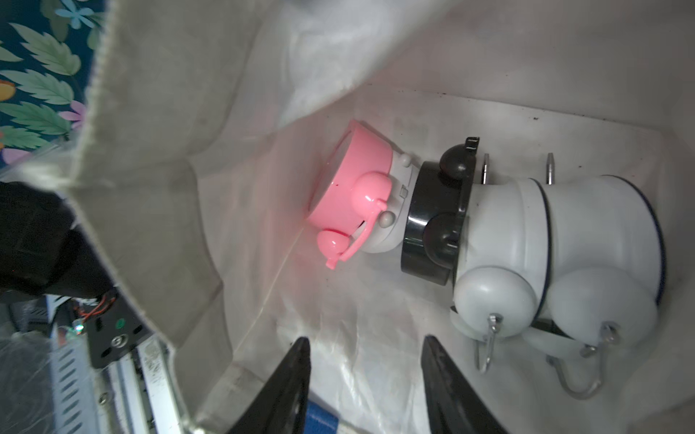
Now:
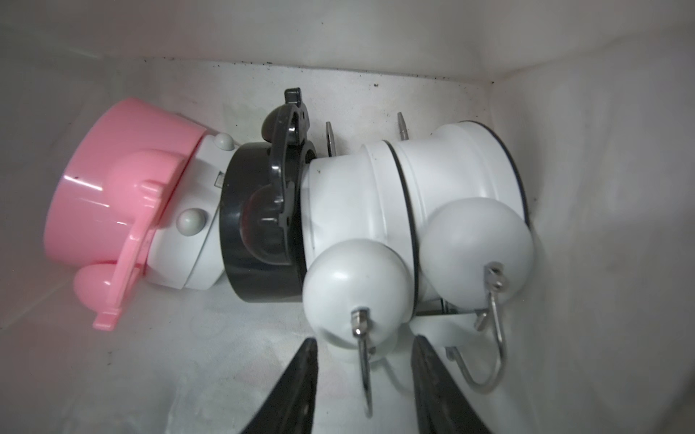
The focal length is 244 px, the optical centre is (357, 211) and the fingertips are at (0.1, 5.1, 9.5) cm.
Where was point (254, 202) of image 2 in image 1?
[436, 223]
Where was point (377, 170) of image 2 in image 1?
[528, 217]
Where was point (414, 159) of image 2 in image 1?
[559, 206]
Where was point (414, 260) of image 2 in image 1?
[542, 293]
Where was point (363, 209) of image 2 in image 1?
[509, 244]
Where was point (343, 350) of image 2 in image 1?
[466, 330]
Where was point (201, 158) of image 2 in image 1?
[392, 174]
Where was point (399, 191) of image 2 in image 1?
[544, 238]
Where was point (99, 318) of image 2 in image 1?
[328, 261]
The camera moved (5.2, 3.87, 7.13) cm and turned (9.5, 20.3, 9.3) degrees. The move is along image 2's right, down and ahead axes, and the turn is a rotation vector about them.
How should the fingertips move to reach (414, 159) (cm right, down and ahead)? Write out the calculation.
In image 1: (559, 206)
Lens distortion: small
With the camera's turn undone = (559, 206) rotated by (-9.5, -20.3, -9.3) degrees = (443, 224)
Parallax in y = 224 - 159 = 65 px
Pixels from centre = 224 - 211 = 13 px
Depth = (focal length * move down - pixels from centre * move ahead) / parallax = (244 * 3.87 - 13 * 7.13) / 65 = (944.28 - 92.69) / 65 = 851.59 / 65 = 13.1 cm
Right of the camera ≈ 3.0 cm
Down from the camera ≈ -2.6 cm
From the fingertips = (right, down, depth) - fingertips = (3.0, -2.6, 13.1) - (0.1, 5.1, 9.5) = (2.9, -7.7, 3.6) cm
Would the fingertips close on that exact spot? no
